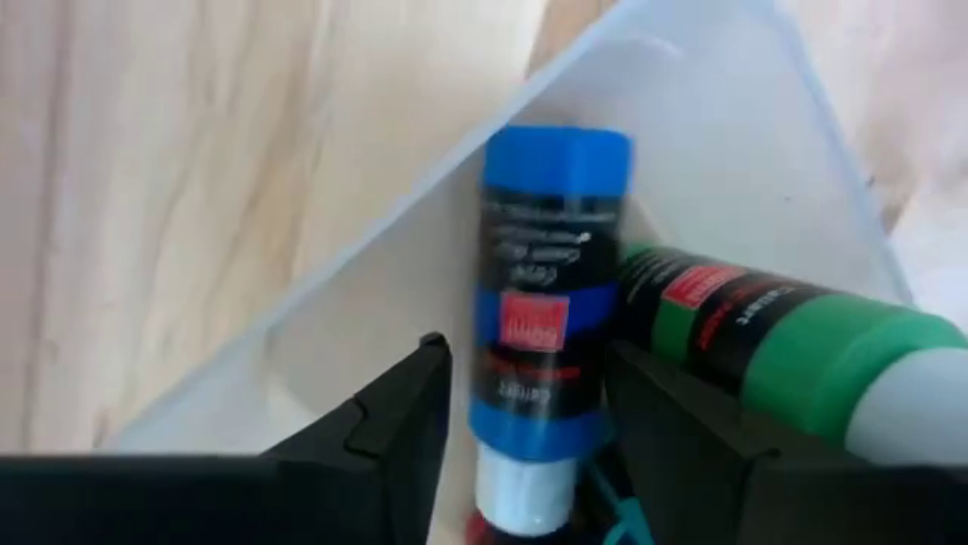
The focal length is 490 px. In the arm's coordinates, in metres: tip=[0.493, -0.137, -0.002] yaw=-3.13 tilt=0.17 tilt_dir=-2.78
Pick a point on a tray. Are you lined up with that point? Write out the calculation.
Tray: pixel (711, 137)
Going straight down, the gripper lands at: (533, 360)
Gap right in the picture ≈ 0.038 m
Gap up in the picture ≈ 0.048 m
Picture right, in the arm's axes = (cos(yaw), sin(yaw)) = (cos(-3.13), sin(-3.13)) = (-1.000, -0.012)
Picture up, in the arm's axes = (-sin(yaw), cos(yaw)) = (0.012, -1.000)
Move = gap right · picture right + gap up · picture up = 0.038 · (-1.000, -0.012) + 0.048 · (0.012, -1.000) = (-0.037, -0.048) m
Target = tip + move = (0.493, -0.137) + (-0.037, -0.048) = (0.456, -0.185) m
Length of the move = √((-0.037)² + (-0.048)²) = 0.061 m
Lined up (within 0.02 m)? 0.061 ≥ 0.02, so no
